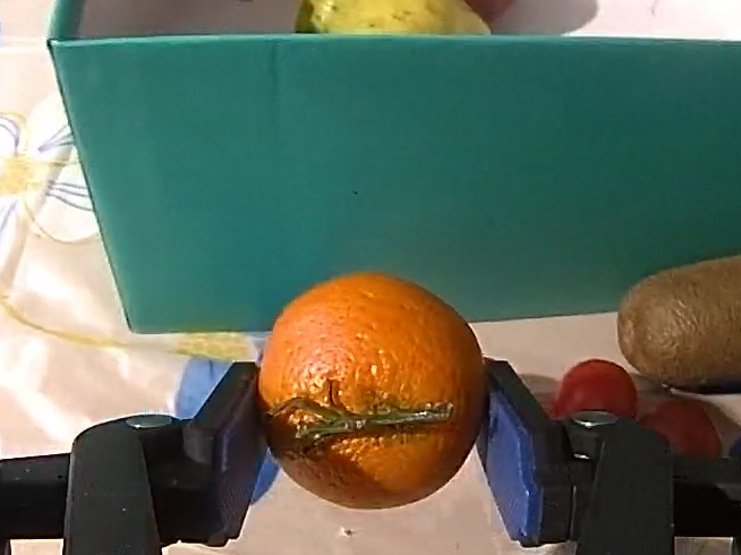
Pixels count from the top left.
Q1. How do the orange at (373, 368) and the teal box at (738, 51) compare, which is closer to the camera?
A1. the orange

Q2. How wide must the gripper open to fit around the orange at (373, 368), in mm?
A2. 36 mm

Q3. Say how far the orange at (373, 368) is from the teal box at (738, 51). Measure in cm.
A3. 11.9 cm

